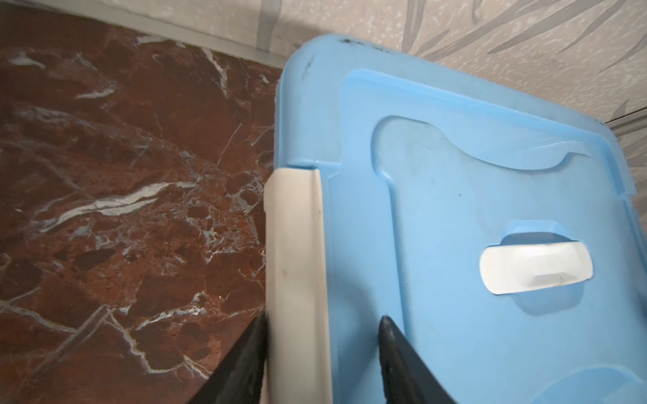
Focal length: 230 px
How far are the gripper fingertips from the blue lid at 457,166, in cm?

12 cm

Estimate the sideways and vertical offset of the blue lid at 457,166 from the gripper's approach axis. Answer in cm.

8 cm right, then 4 cm up

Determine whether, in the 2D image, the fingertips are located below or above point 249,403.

above

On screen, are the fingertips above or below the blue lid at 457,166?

below

